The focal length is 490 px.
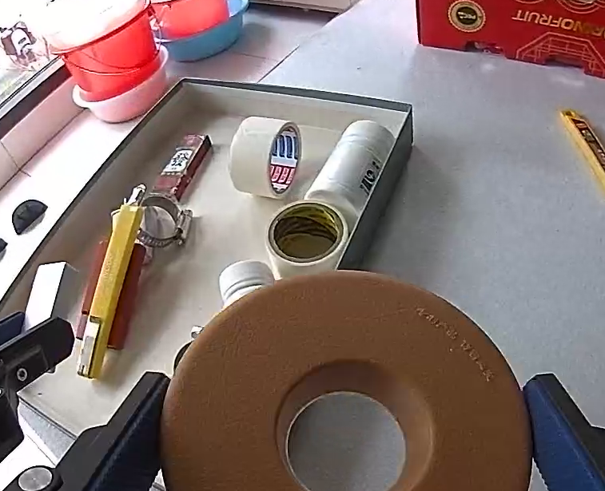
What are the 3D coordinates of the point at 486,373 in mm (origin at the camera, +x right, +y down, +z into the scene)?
(41, 29, 102)

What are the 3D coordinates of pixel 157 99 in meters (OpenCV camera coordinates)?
(-0.457, -0.450, 1.440)

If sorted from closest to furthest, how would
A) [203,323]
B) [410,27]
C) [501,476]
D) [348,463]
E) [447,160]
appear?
[501,476]
[348,463]
[203,323]
[447,160]
[410,27]

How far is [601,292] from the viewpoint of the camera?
0.256 metres

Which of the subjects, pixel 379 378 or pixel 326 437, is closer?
pixel 379 378

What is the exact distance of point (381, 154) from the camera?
11.96 inches

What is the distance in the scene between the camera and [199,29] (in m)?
1.473

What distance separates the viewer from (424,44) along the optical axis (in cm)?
44.2

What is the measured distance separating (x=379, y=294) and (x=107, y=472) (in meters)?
0.071

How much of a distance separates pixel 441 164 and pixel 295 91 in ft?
0.410

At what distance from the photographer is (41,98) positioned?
1.398m

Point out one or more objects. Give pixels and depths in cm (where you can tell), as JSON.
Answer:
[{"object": "wooden ring", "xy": [217, 442]}, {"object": "tape rolls", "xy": [301, 236], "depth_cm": 31.2}]

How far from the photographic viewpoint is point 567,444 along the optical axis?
0.263ft

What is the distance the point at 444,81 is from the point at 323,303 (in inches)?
13.80

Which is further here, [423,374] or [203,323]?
[203,323]

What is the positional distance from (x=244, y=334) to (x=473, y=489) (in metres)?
0.060

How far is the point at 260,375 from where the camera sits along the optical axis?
10.5cm

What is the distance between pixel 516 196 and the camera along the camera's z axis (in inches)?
12.29
